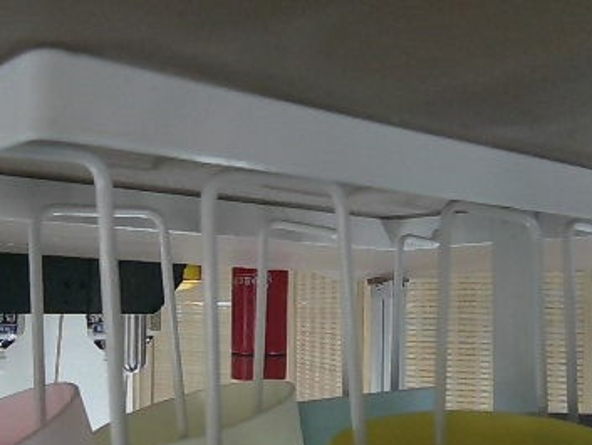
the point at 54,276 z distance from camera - 24.6 inches
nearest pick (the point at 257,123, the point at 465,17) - the point at 465,17
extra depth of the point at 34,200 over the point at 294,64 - 4.2 inches
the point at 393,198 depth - 11.5 inches
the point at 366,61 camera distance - 5.2 inches
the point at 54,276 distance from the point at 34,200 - 15.9 inches
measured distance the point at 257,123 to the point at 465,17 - 1.9 inches
